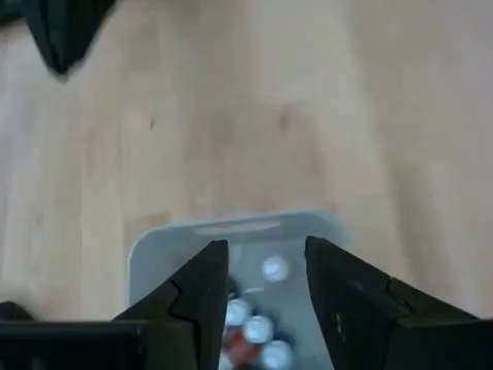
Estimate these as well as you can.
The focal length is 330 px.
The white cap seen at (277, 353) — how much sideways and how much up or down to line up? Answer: 1.9 centimetres right and 12.3 centimetres down
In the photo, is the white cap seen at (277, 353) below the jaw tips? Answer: yes
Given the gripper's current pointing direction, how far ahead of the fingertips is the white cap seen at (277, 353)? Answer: 7.4 centimetres
